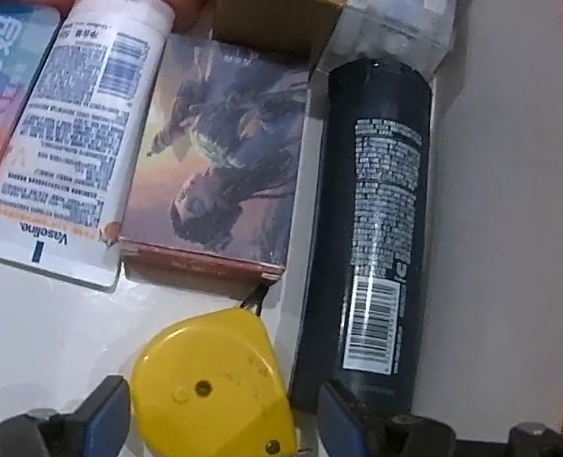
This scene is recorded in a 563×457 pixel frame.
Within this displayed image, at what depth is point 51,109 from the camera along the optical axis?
19.0 centimetres

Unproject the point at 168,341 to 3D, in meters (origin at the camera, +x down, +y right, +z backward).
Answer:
(0.035, -0.035, -0.174)

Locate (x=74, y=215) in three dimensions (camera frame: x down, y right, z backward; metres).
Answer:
(-0.005, -0.072, -0.189)

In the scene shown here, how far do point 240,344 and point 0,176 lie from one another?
104 mm

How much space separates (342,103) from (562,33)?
0.09m

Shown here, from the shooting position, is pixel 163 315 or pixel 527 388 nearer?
pixel 527 388

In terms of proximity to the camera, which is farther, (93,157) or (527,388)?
(93,157)

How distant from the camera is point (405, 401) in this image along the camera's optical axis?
181 mm

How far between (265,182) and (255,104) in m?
0.03

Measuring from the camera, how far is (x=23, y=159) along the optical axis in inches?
7.36

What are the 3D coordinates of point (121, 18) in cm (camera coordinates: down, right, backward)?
(-8.0, -5.9, -20.0)

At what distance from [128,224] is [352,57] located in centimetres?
11.1

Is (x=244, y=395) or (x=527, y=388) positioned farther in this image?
(x=244, y=395)

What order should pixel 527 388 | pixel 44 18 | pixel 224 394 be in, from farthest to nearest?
pixel 44 18
pixel 224 394
pixel 527 388

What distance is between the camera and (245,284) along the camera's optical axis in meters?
0.20

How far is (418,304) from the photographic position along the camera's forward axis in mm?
195

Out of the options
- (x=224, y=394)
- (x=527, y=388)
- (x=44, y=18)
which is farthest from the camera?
(x=44, y=18)

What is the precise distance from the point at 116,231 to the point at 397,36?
13.0 cm

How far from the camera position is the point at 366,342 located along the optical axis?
0.587 ft

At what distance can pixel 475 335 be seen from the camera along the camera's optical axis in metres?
0.17

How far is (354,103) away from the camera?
0.690ft

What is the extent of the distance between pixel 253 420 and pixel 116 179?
94mm

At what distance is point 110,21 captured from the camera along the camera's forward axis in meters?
0.20
